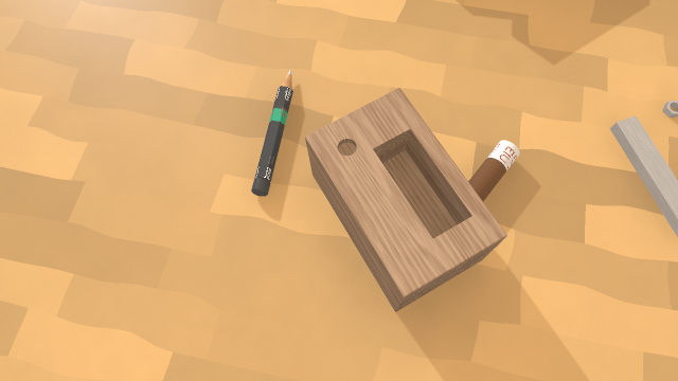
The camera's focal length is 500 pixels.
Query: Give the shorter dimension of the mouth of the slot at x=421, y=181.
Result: ~23 mm
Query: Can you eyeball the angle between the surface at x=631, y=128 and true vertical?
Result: ~90 degrees
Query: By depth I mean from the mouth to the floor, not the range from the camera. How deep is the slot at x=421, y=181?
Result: ~26 mm
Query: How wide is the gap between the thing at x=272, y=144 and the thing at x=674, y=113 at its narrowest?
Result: ~242 mm
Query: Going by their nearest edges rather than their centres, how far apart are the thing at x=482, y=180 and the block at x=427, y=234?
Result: ~5 mm
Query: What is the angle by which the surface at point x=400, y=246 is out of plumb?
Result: ~90 degrees
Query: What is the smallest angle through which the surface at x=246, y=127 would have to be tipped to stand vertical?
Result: ~90 degrees
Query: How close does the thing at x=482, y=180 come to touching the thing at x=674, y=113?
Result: ~105 mm
